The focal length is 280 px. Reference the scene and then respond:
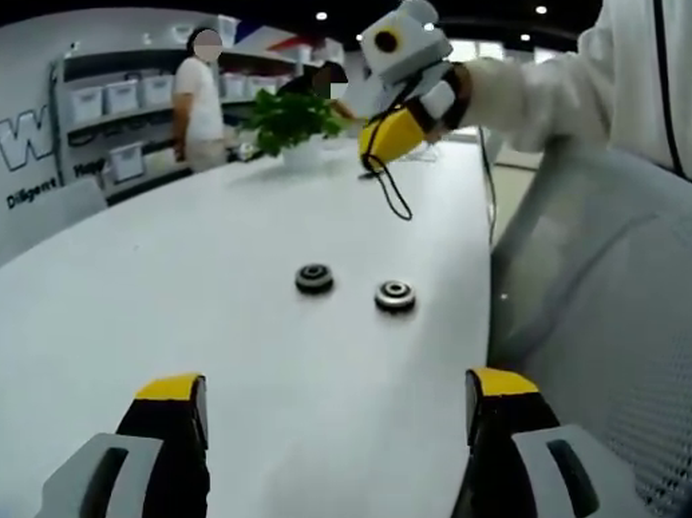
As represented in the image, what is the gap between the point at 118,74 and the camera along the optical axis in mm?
1511

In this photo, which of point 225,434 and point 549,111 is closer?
point 225,434

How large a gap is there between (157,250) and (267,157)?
1.078 meters

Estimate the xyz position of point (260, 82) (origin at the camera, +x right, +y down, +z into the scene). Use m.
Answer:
(-0.905, -1.889, 2.524)

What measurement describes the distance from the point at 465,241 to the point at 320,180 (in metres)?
0.522

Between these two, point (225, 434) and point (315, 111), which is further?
point (315, 111)

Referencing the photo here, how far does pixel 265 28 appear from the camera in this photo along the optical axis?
9.513 feet

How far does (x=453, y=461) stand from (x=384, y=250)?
0.294 m

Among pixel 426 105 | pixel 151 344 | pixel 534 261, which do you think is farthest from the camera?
pixel 534 261

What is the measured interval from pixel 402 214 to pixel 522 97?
1.033ft

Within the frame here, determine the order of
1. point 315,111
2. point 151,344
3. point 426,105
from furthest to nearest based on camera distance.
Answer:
point 315,111, point 151,344, point 426,105

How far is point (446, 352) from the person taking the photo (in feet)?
0.749

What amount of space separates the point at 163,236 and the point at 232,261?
23.3cm

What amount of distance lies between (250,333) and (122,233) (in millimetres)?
539

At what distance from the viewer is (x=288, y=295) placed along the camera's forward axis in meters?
0.314

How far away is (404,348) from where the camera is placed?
0.237m

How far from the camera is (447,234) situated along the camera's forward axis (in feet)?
1.430

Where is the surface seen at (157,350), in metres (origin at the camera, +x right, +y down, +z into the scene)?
(-0.186, 0.094, 0.228)

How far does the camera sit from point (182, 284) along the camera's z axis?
1.102 ft

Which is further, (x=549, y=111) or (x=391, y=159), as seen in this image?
(x=549, y=111)

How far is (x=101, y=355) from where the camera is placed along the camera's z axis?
0.207m

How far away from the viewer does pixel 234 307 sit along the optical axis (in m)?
0.295

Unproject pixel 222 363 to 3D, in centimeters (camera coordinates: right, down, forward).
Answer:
(-10.7, 9.4, 22.3)
